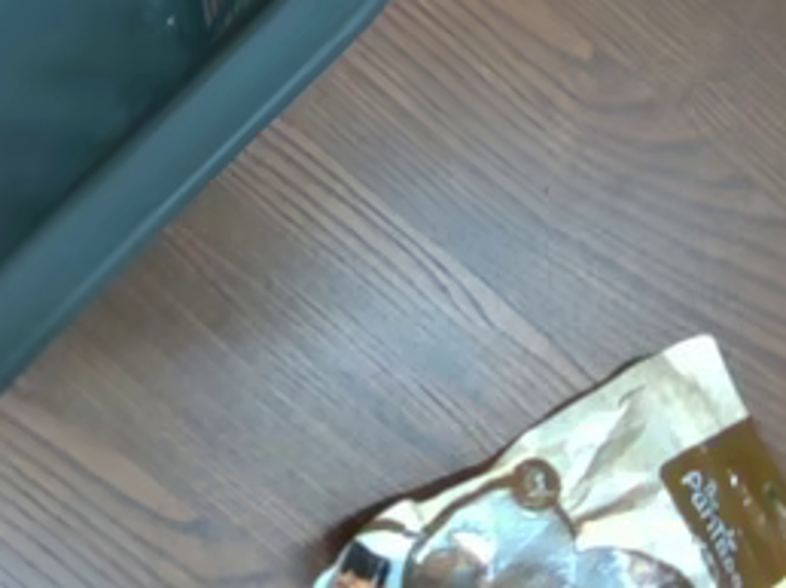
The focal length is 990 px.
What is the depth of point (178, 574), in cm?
44.1
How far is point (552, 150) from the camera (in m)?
0.472
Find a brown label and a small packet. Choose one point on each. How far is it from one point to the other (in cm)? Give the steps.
Brown label: at (729, 492), depth ≈ 45.8 cm
Small packet: at (601, 577), depth ≈ 44.5 cm
Gap in the image plane ≈ 7.2 cm
Depth gap = 45.8 − 44.5 = 1.3 cm
Straight-line distance = √(gap in the image plane² + depth gap²) = √(7.2² + 1.3²) = 7.3 cm
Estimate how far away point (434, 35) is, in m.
0.467
